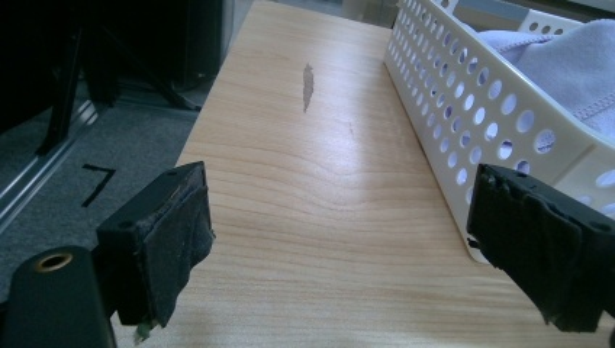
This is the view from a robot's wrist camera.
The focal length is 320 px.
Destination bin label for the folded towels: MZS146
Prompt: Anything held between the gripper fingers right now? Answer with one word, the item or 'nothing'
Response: Nothing

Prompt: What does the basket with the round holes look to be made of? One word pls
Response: Plastic

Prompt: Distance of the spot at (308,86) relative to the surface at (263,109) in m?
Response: 0.061 meters

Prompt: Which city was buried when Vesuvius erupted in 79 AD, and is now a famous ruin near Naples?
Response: Pompeii was buried by the eruption of Vesuvius in 79 AD.

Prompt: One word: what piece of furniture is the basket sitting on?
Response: Table

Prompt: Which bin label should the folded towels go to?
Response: The folded towels should go to bin MZS146.

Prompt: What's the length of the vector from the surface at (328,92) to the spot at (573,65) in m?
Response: 0.167 meters

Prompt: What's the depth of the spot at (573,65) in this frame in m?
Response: 0.197 meters

